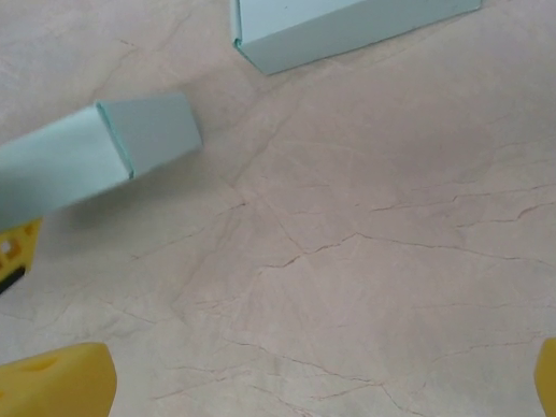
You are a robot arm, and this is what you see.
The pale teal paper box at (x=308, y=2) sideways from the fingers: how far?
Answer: left 0.008 m
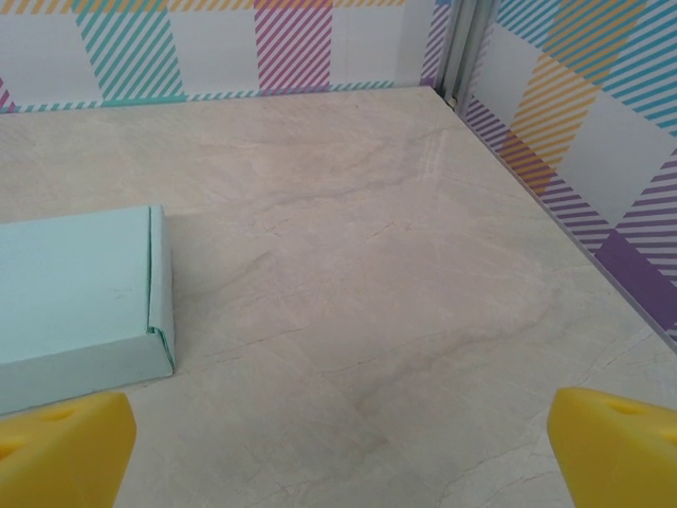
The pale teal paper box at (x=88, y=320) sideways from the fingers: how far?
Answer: left 0.124 m
